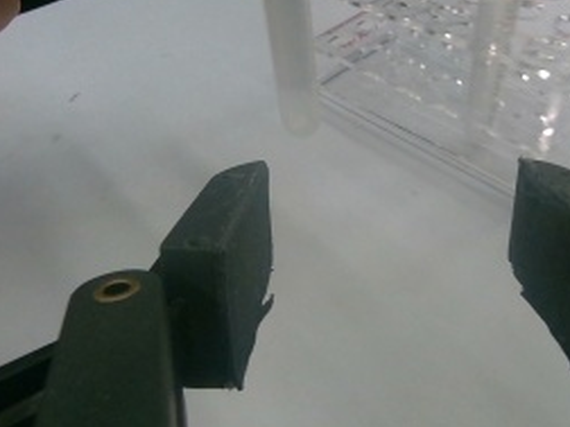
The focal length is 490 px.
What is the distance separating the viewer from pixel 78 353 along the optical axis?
0.207 feet

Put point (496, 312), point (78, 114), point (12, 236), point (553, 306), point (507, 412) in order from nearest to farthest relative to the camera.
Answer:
point (553, 306)
point (507, 412)
point (496, 312)
point (12, 236)
point (78, 114)

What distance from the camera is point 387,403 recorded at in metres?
0.175

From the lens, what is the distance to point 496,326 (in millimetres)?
185

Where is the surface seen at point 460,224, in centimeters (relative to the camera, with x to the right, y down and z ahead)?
(8.2, 0.5, 22.1)

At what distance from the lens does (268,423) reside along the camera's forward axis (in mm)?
180

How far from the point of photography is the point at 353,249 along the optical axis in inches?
8.75

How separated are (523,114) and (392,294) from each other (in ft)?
0.314

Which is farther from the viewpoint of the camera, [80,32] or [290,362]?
[80,32]

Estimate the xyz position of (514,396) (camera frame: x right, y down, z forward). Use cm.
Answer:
(8.2, 6.6, 16.7)

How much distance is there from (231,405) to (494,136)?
16.2 centimetres

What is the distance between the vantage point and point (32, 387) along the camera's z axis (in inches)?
2.90

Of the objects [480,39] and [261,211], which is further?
[480,39]

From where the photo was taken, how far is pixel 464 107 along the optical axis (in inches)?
8.79

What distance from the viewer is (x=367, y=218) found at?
0.766ft

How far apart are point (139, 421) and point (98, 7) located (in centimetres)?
44.5

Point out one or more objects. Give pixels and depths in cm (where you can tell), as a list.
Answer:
- held tube [286,35]
- rack [557,91]: 17.5 cm

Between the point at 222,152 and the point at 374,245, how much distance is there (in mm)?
108
